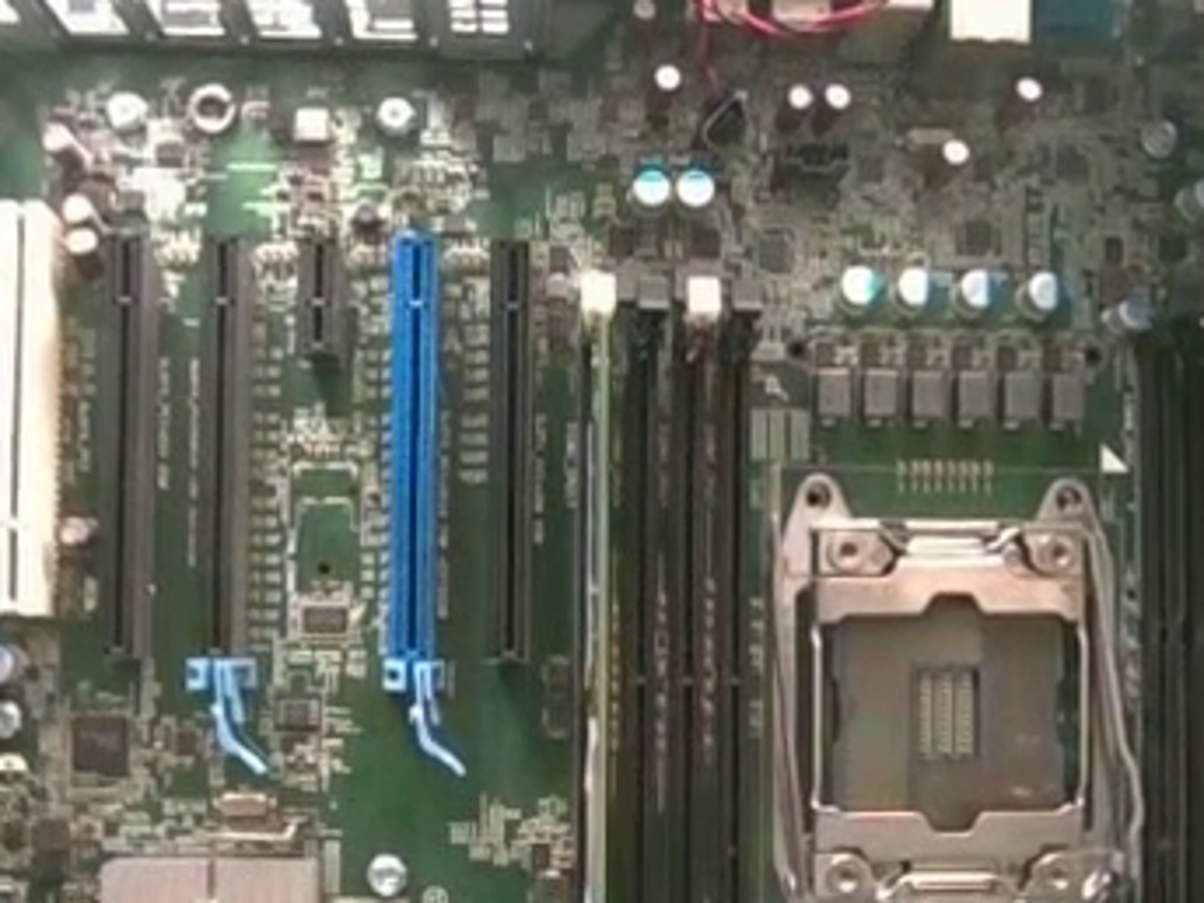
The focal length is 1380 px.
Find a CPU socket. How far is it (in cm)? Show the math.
Pixel: (953, 775)
Edges: (775, 712), (1121, 712)
Span in the image = 1121 - 775 = 346 px
Physical span: about 7.8 cm
Depth = focal length * physical span / span in the image = 1380 * 7.8 / 346 = 31.1 cm
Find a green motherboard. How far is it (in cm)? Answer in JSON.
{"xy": [194, 743], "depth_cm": 29.7}
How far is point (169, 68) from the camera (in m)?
0.302
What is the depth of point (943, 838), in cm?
29.7
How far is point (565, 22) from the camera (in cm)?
30.6
